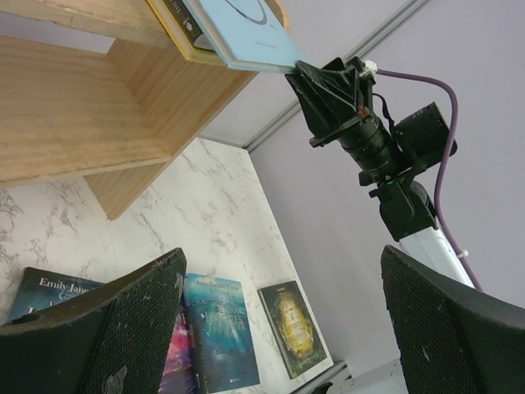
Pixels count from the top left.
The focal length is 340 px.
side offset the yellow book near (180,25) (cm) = 8.5 to the left
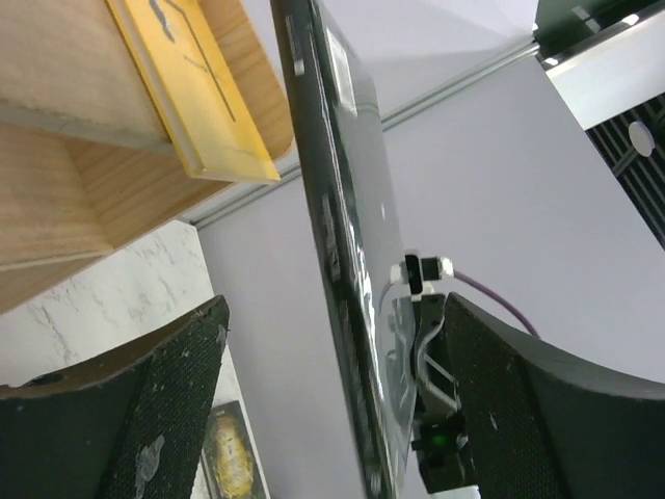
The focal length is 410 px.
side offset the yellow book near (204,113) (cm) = 10.1 to the left
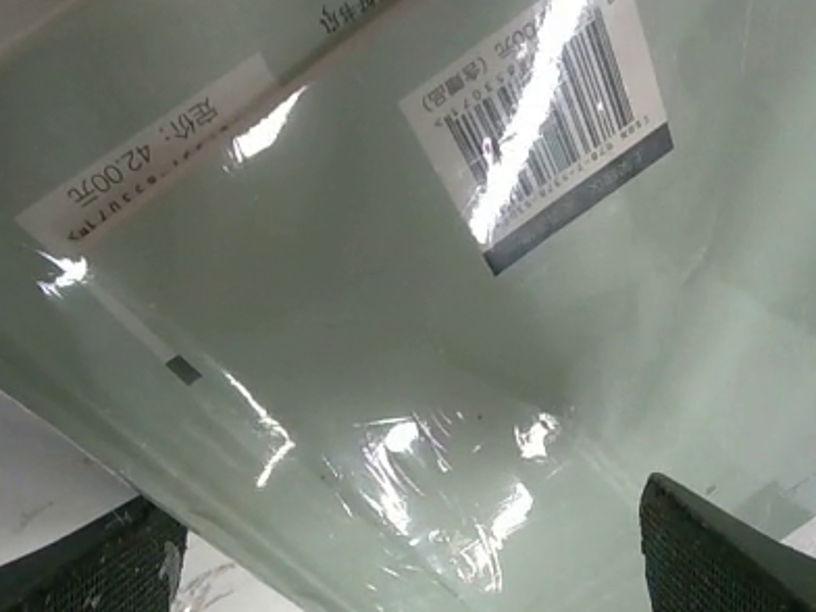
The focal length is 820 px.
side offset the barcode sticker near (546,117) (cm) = 1.8 to the right
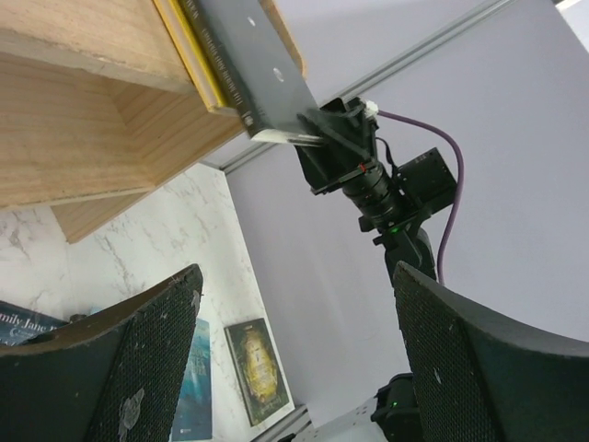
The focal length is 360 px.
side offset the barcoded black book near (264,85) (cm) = 2.7 to the left
